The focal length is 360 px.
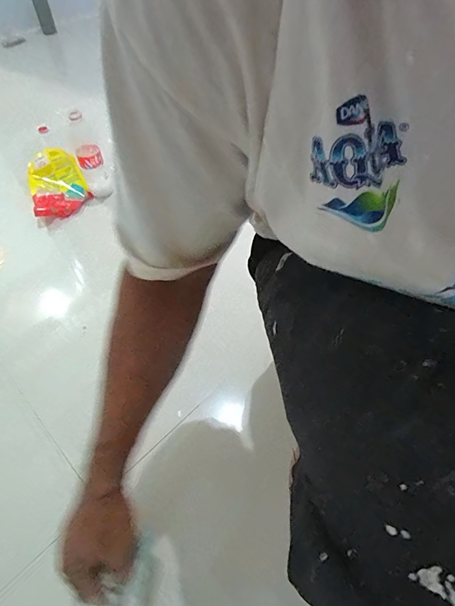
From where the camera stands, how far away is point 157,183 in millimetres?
228

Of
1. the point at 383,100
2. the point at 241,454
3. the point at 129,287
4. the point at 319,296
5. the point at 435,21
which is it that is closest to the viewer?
the point at 435,21

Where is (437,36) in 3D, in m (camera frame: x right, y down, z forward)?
(0.075, -0.096, 0.128)

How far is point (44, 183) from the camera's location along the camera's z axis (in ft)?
3.167

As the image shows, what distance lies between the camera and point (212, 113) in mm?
173

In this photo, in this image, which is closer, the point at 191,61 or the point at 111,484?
the point at 191,61

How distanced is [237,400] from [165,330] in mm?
276

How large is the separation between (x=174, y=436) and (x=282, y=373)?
1.239ft

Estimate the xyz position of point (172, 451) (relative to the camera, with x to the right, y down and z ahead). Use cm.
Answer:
(-9.5, 25.4, 61.1)

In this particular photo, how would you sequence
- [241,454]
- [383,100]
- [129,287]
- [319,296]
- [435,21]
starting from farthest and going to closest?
1. [241,454]
2. [129,287]
3. [319,296]
4. [383,100]
5. [435,21]

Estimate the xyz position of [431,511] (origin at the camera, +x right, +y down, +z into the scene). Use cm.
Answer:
(11.1, 11.3, 19.3)

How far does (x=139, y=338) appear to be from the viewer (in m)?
0.399

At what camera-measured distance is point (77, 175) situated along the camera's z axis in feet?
3.352

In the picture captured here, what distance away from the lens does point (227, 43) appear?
0.147 metres

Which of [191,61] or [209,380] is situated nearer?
[191,61]

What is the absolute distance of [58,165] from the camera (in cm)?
102.9

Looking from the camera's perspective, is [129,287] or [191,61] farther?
[129,287]

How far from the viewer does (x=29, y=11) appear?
188.7 cm

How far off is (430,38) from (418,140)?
4.3 cm

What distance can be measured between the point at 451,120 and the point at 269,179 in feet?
0.282

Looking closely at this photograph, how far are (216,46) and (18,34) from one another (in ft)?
7.904

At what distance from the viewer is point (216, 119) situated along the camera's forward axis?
175mm

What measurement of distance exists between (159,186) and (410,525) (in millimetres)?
246
